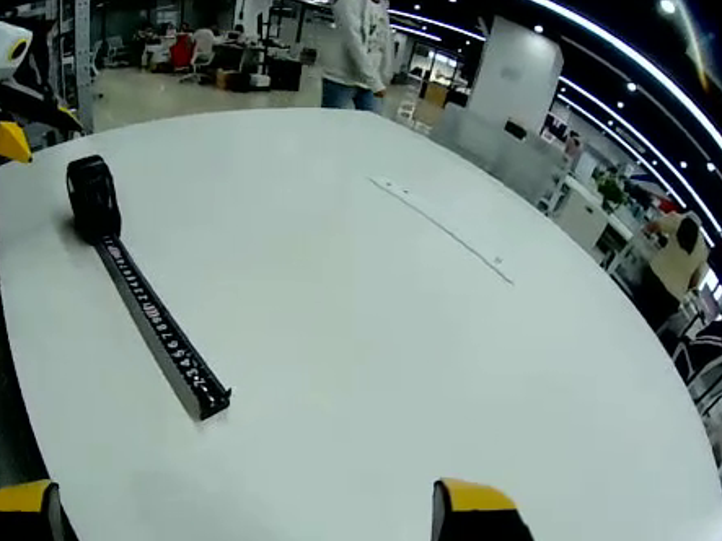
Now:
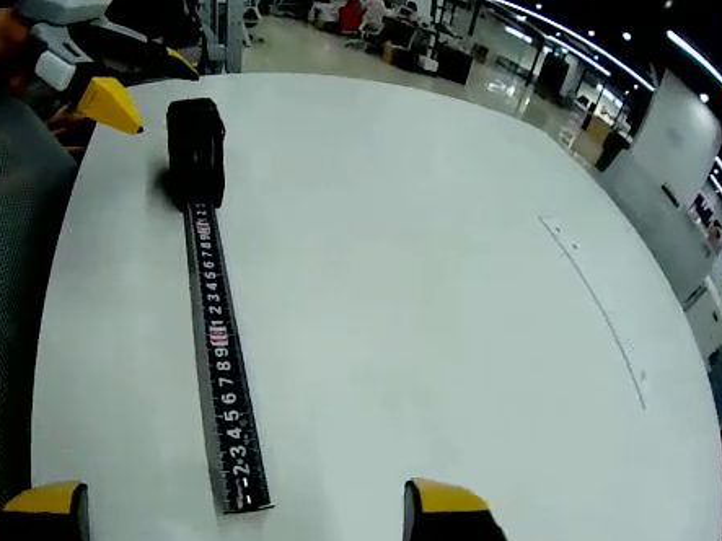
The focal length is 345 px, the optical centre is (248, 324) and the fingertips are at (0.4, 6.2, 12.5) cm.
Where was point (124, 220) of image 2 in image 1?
[49, 257]
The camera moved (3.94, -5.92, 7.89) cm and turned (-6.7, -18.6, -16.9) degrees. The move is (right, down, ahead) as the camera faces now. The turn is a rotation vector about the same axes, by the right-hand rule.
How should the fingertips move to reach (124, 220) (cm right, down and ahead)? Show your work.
Same point in image 1: (49, 257)
Lens distortion: too large to triangulate
Estimated depth ≈ 27.6 cm
Right of the camera ≈ -10.7 cm
Down from the camera ≈ -9.0 cm
From the fingertips = (right, down, depth) - fingertips = (-10.7, -9.0, 27.6) - (0.4, 6.2, 12.5) = (-11.1, -15.2, 15.1) cm
Would the fingertips close on that exact spot? no
